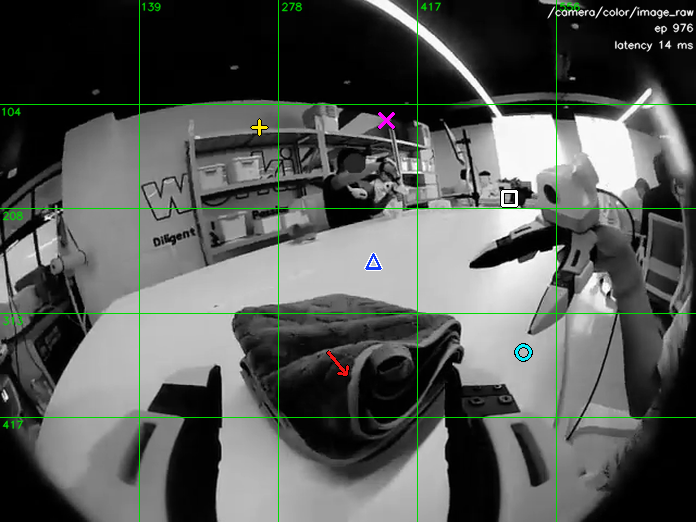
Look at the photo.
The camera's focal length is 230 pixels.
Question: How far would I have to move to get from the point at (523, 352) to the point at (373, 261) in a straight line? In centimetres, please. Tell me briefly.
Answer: Approximately 44.4 centimeters.

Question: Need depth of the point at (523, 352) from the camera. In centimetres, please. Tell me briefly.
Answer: About 18.1 centimeters from the camera.

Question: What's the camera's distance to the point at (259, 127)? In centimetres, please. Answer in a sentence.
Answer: I'd estimate 261.4 centimeters.

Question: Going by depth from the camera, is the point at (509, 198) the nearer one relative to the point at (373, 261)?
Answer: no

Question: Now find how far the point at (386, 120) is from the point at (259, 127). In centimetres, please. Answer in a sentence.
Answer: My estimate is 295.7 centimeters.

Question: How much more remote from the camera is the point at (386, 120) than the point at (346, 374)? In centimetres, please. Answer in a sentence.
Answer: That's about 414.9 centimeters.

